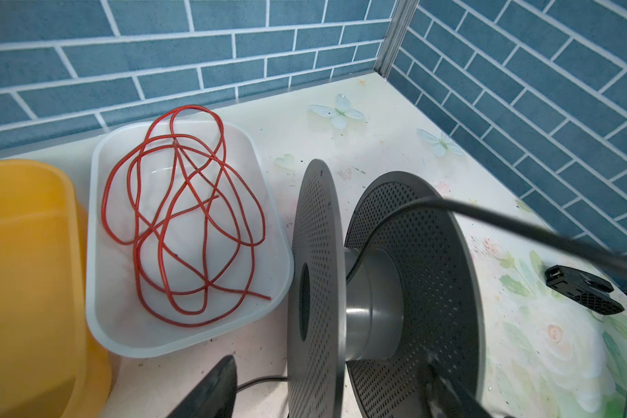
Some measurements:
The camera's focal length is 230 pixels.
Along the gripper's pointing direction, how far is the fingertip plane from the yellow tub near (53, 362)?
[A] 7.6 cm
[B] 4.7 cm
A
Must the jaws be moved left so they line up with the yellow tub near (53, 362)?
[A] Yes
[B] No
A
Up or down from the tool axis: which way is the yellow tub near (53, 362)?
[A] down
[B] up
A
